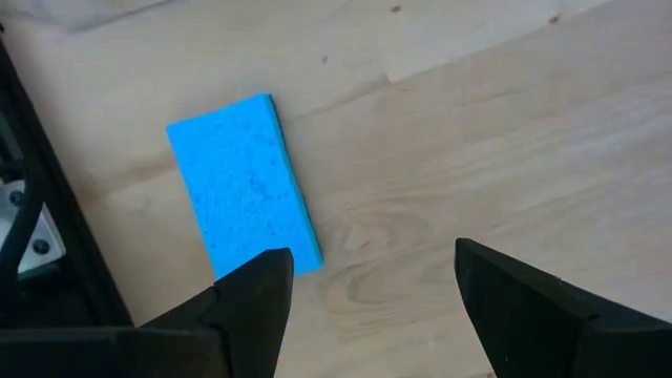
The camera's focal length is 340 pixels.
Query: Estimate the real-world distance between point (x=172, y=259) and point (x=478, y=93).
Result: Approximately 21.3 centimeters.
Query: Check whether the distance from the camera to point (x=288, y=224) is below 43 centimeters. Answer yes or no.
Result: Yes.
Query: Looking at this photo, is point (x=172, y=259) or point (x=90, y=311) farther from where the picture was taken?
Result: Point (x=172, y=259) is further away.
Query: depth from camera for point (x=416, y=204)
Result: 20.0 centimeters.
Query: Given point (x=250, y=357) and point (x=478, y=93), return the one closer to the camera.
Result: Point (x=250, y=357) is closer.
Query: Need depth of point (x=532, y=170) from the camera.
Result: Roughly 19.0 centimeters from the viewpoint.
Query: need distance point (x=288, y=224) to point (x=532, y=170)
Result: Just about 14.1 centimeters.
